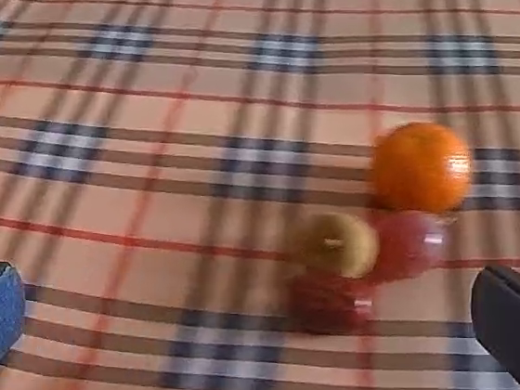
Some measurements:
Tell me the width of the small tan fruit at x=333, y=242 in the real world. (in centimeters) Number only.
2.3
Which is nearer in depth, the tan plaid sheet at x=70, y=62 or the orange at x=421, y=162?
orange
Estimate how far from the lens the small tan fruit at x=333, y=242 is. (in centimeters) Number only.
24.9
